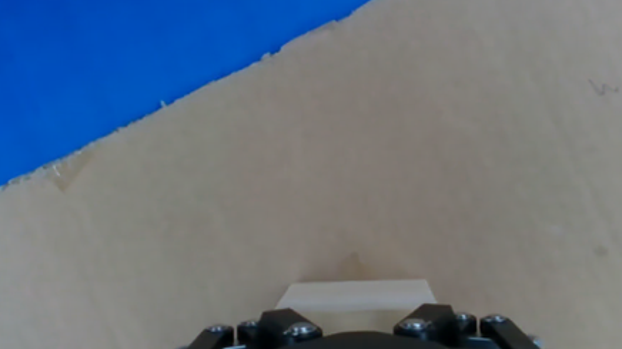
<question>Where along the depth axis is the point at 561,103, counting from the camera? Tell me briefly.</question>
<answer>It's about 28.0 centimeters away.</answer>
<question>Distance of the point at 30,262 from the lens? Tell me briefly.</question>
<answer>I'd estimate 31.6 centimeters.</answer>
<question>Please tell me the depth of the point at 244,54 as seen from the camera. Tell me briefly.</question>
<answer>It's about 30.3 centimeters away.</answer>
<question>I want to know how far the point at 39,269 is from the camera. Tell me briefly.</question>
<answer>31.6 centimeters, roughly.</answer>
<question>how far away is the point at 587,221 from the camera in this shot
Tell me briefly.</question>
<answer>The depth is 27.9 centimeters.</answer>
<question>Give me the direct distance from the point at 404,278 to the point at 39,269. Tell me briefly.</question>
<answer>17.1 centimeters</answer>
